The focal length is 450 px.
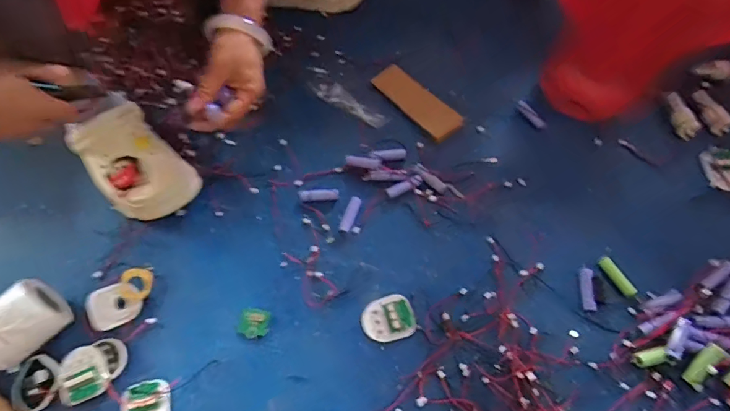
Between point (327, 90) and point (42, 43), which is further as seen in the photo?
point (327, 90)

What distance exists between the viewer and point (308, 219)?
1.937ft

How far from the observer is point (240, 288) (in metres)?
0.564

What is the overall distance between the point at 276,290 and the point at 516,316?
0.956ft

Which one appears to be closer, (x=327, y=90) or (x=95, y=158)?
(x=95, y=158)

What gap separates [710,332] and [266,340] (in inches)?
19.69

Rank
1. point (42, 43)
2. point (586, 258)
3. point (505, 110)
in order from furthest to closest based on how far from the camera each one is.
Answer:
point (505, 110) → point (586, 258) → point (42, 43)

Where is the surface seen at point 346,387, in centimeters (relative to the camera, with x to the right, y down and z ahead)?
(-2.1, 20.6, 51.0)

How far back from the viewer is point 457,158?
2.036 ft

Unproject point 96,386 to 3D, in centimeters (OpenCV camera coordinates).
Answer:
(-29.5, 19.8, 49.4)

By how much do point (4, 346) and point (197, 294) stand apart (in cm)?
20.0

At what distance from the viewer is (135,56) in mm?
671

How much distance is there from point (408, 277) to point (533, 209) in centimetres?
19.3

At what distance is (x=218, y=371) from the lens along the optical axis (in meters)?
0.522

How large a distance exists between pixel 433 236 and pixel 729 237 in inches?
15.44

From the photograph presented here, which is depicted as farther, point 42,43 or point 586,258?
point 586,258

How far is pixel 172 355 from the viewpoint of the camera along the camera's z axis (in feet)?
1.735

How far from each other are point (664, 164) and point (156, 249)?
69.1cm

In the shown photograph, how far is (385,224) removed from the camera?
578 millimetres

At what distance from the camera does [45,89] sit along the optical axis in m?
0.478

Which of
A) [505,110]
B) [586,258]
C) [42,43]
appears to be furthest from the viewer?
[505,110]

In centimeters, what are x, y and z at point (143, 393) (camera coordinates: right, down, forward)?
(-24.9, 21.1, 50.5)

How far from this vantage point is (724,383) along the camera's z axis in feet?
1.584
